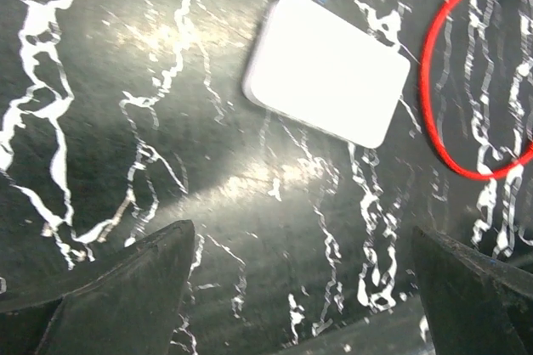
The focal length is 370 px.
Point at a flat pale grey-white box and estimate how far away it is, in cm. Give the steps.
Pixel: (327, 70)
Edge pixels: (256, 40), (398, 99)
Span in pixels = sqrt((398 - 256)^2 + (99 - 40)^2) = 154 px
Actual span ≈ 10.8 cm
Distance = focal length * actual span / span in pixels = 370 * 10.8 / 154 = 25.9 cm
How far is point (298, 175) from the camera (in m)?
0.270
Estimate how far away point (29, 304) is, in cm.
6.7
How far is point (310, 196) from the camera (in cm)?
27.8
